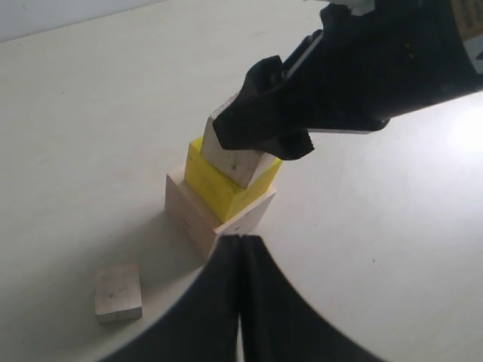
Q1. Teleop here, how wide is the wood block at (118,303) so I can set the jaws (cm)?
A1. Around 3.9 centimetres.

